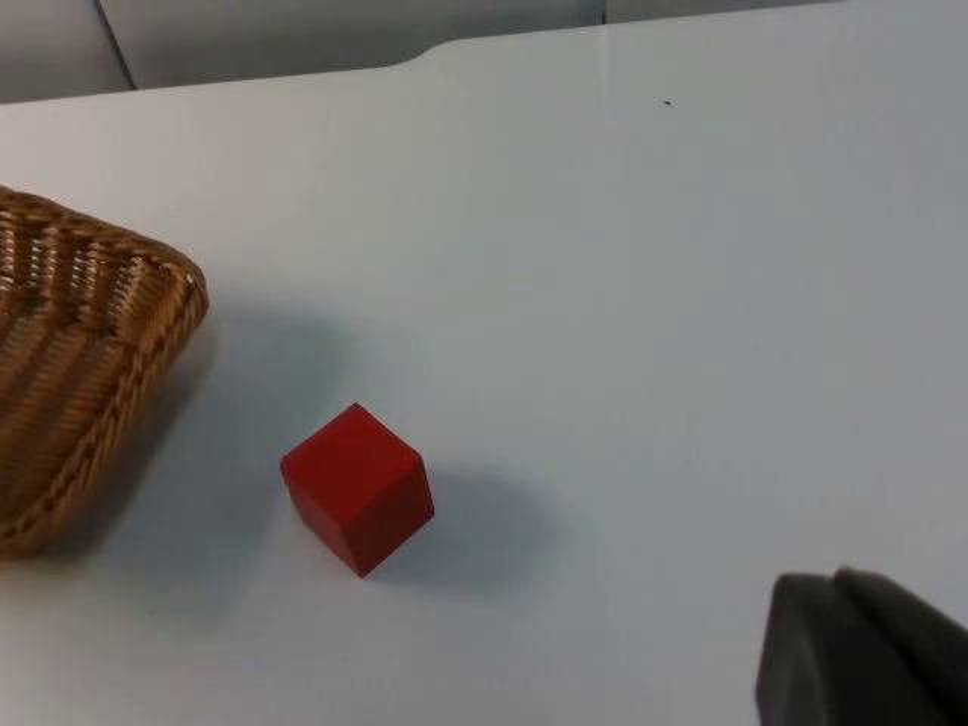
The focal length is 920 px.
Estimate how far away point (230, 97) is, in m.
0.720
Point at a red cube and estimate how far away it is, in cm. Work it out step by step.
Pixel: (354, 477)
Opposite edges: (314, 434), (406, 539)
Size in the image = √((406 − 314)² + (539 − 434)²) = 140 px
Actual size ≈ 6.7 cm
Distance from the camera = focal length × actual size / size in the image = 920 × 6.7 / 140 = 44.0 cm
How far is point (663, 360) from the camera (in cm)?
51.1
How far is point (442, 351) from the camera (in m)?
0.529
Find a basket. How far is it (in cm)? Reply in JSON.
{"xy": [102, 303], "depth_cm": 55.0}
